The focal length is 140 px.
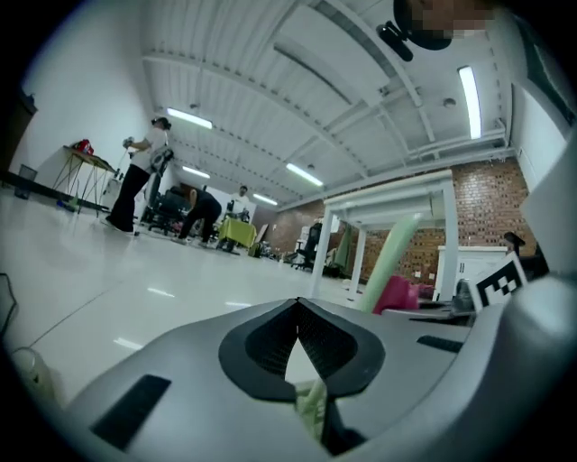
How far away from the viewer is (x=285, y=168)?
392.2cm

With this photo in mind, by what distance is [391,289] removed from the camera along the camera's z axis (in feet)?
0.569

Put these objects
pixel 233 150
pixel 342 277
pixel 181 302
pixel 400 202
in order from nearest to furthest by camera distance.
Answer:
1. pixel 181 302
2. pixel 400 202
3. pixel 342 277
4. pixel 233 150

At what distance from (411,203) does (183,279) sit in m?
1.294

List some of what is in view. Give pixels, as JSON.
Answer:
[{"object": "green brush", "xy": [311, 409]}, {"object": "handle", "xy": [392, 257]}]

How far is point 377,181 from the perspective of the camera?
291.0 cm

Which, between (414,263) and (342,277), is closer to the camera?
(414,263)

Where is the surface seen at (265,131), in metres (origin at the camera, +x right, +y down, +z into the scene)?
(-0.650, -2.342, 2.752)

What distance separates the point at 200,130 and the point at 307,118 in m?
2.950

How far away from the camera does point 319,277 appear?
0.894 metres

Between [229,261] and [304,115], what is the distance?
2.845 metres

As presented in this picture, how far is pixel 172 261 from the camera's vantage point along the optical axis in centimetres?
88.9

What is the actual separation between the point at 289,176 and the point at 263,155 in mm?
1233

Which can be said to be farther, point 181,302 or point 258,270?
point 258,270

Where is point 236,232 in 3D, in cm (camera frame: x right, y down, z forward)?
(-116.8, 2.3, 269.9)

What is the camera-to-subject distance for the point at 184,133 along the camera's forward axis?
9.461ft

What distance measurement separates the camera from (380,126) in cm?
190.4

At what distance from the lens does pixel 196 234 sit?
4.003 m
